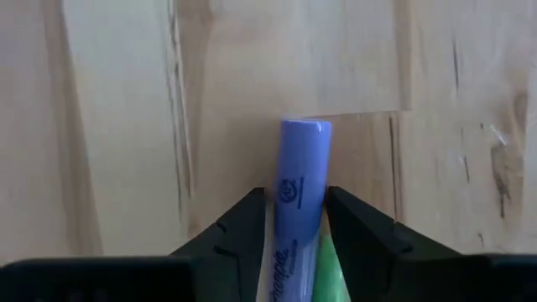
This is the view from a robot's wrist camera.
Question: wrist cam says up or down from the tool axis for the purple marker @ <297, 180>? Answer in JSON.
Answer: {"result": "up"}

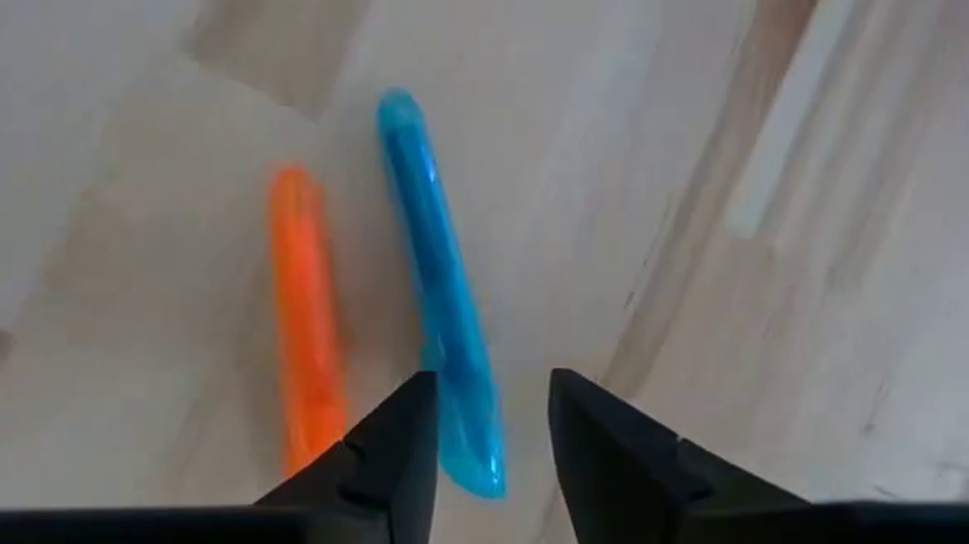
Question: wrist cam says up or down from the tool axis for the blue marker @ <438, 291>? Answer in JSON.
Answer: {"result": "up"}

